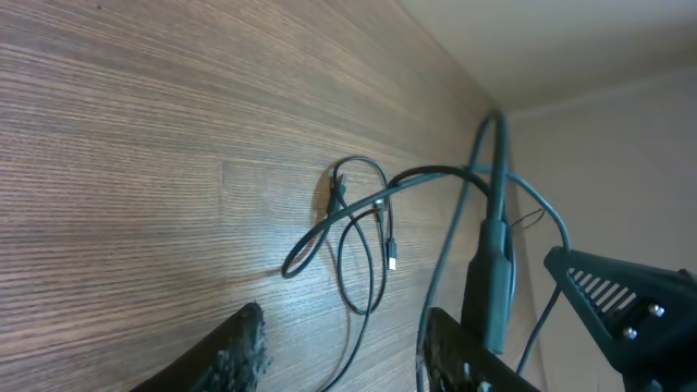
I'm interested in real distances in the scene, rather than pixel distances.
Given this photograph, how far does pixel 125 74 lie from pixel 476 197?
23.40 inches

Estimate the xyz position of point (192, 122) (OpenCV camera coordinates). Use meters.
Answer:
(-0.100, -0.048, 0.224)

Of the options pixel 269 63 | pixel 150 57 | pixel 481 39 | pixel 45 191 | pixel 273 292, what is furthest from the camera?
pixel 481 39

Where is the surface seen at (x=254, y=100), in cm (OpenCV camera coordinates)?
(-7.2, -7.3, 26.8)

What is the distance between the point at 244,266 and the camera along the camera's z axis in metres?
0.24

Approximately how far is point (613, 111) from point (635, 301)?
790mm

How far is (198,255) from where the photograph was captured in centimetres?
21.4

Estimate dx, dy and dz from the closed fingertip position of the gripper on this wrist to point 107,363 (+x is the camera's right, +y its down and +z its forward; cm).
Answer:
(-11.6, 4.6, 7.3)

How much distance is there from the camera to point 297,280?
275 millimetres

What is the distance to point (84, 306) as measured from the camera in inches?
6.49

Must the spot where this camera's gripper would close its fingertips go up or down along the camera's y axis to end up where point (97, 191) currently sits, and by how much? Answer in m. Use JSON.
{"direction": "up", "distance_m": 0.037}

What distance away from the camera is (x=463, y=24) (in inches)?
23.33

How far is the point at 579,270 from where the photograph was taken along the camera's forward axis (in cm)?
25.0

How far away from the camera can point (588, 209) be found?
0.83 m

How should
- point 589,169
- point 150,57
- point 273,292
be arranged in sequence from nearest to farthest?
point 150,57
point 273,292
point 589,169

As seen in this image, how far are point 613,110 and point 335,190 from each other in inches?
32.54

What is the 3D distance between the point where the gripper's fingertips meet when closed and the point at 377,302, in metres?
0.27

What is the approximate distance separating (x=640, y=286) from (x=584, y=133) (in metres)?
0.78

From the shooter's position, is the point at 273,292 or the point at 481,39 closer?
the point at 273,292

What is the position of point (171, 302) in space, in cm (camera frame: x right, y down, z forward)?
(-10.0, 5.9, 19.7)

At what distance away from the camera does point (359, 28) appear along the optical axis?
0.41 metres

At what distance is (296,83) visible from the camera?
12.20 inches

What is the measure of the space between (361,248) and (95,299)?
0.22m

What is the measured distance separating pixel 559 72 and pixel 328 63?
25.33 inches

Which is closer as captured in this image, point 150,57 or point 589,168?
point 150,57

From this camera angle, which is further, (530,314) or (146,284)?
(530,314)

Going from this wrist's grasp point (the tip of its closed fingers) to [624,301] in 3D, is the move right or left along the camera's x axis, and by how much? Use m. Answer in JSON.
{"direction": "right", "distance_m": 0.181}
